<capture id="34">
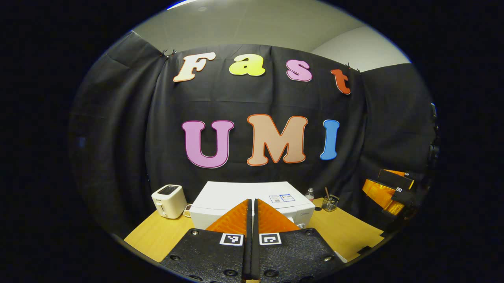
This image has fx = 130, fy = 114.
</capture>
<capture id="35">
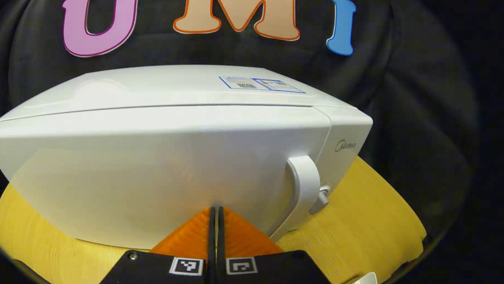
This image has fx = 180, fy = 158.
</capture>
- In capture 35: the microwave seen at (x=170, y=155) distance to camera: 9.4 cm
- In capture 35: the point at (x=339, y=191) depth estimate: 39.7 cm
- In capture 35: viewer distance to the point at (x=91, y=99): 9.4 cm
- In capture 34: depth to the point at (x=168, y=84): 61.4 cm
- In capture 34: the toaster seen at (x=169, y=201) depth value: 45.1 cm
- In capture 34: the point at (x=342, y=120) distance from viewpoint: 71.5 cm
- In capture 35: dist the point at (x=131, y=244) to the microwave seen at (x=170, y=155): 18.2 cm
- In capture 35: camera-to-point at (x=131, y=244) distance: 15.0 cm
